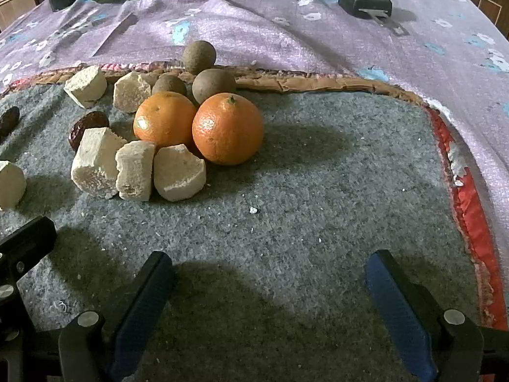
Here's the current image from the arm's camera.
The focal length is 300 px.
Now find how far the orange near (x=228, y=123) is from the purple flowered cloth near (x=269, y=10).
around 0.218 m
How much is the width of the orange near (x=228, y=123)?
around 0.033 m
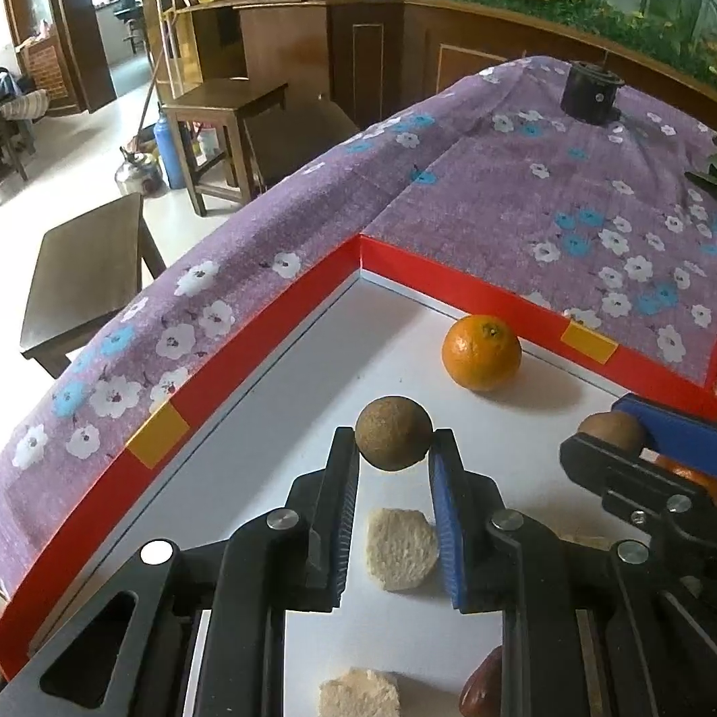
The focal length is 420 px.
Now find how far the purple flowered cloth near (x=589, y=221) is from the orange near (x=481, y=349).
around 0.177 m
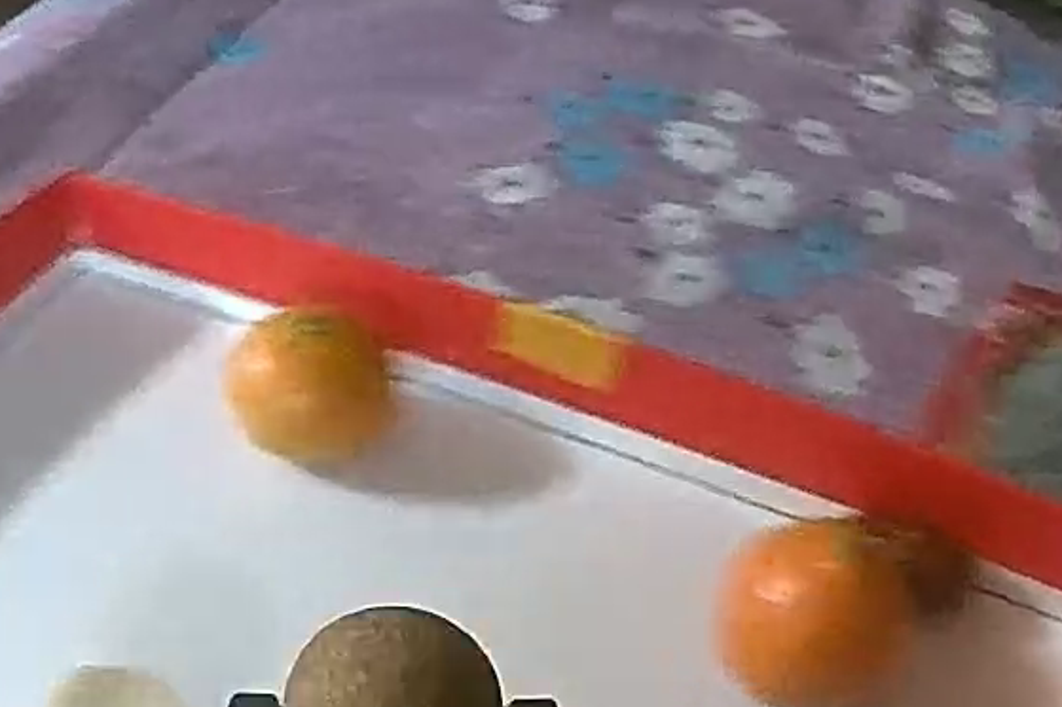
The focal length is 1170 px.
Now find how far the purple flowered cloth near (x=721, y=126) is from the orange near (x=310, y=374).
around 0.187 m
